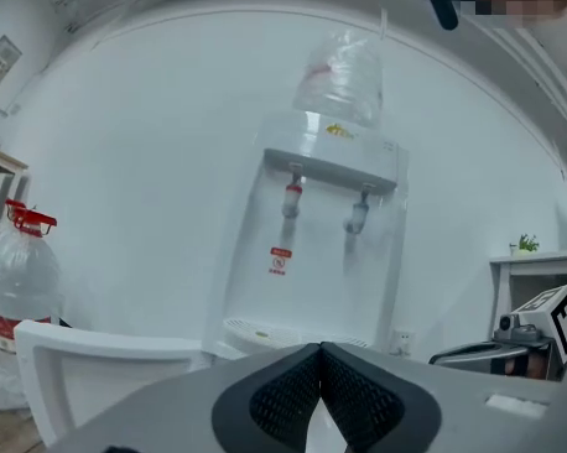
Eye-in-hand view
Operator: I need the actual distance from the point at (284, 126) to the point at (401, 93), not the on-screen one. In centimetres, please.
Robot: 86.7
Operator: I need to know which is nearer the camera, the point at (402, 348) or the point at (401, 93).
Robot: point at (402, 348)
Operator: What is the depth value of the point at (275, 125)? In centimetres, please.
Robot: 33.2
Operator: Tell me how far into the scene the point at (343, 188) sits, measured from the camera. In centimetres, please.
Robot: 33.7
